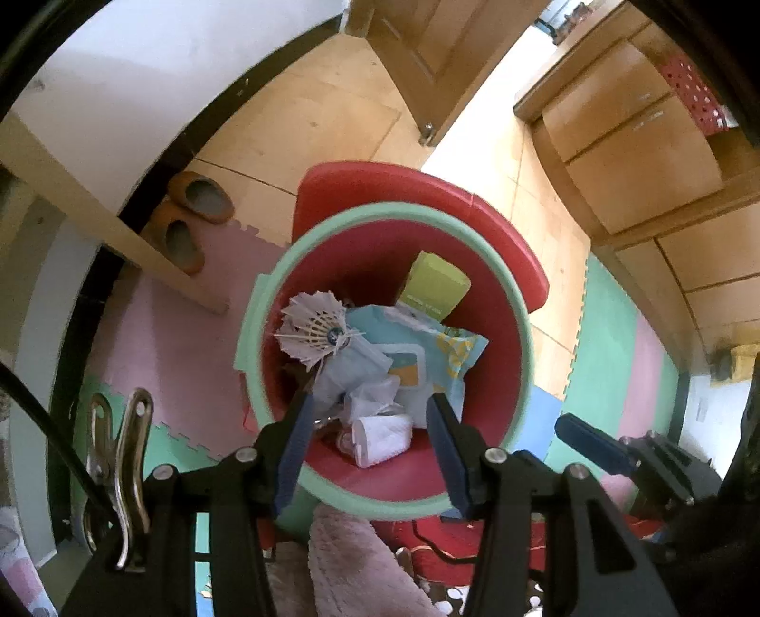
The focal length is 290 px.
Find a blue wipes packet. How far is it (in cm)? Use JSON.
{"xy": [427, 346], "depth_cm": 29.0}
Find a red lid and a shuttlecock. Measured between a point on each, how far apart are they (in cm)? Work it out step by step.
Red lid: pixel (413, 182), depth ≈ 22.5 cm
Shuttlecock: pixel (313, 329), depth ≈ 24.7 cm
Gap across the image ≈ 15.2 cm
Depth gap = 24.7 - 22.5 = 2.2 cm
Straight-line distance = √(gap across the image² + depth gap²) = √(15.2² + 2.2²) = 15.4 cm
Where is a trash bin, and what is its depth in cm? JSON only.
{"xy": [518, 305], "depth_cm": 24.2}
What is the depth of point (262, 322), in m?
0.190
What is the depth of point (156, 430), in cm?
55.3
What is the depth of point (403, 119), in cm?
81.1
